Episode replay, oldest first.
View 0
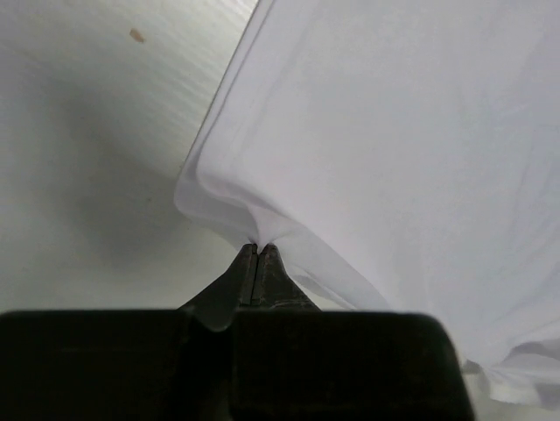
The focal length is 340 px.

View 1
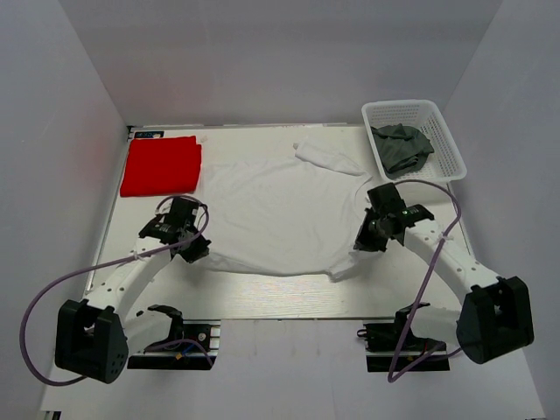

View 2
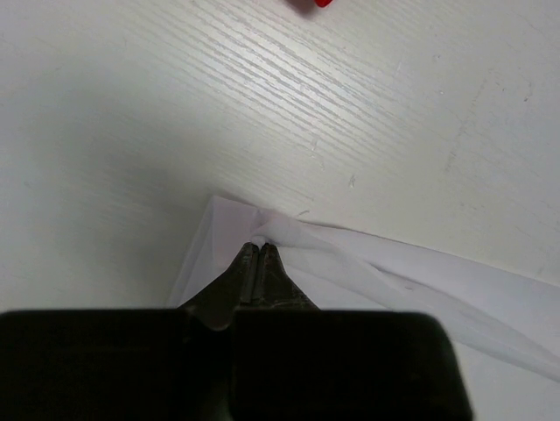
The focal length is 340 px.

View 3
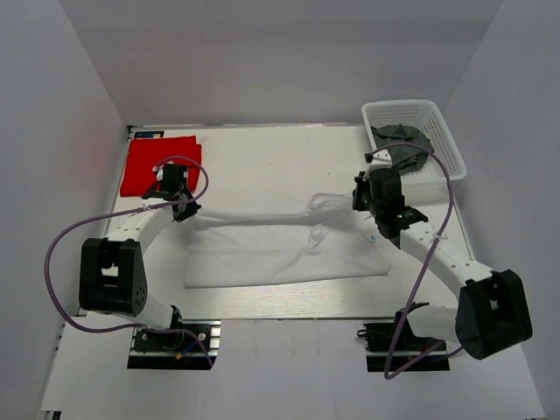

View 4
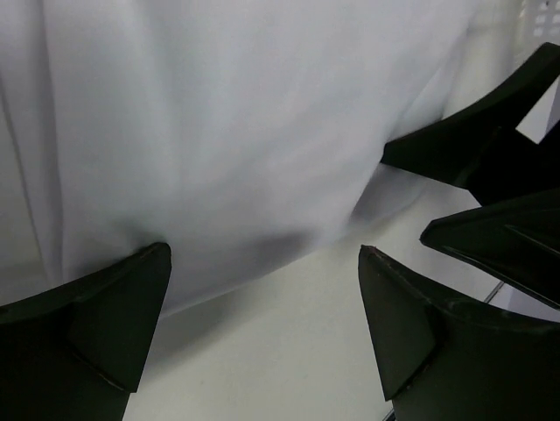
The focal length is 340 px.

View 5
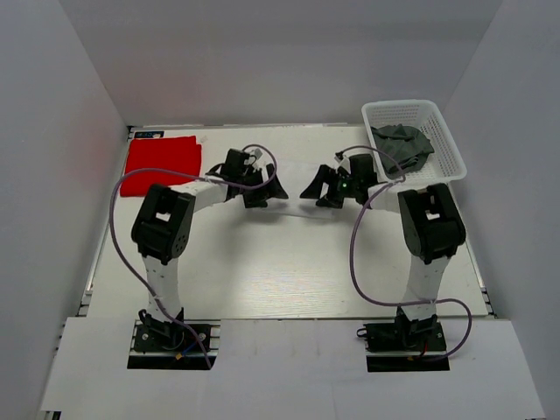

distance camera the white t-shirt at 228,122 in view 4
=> About 153 mm from the camera.
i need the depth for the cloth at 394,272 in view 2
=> 227 mm.
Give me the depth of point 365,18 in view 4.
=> It's roughly 187 mm from the lens.
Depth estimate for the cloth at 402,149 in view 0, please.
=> The depth is 208 mm.
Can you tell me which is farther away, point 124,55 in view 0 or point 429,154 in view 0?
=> Probably point 429,154 in view 0.
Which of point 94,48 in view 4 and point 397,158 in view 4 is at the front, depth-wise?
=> Point 94,48 in view 4, by the look of it.
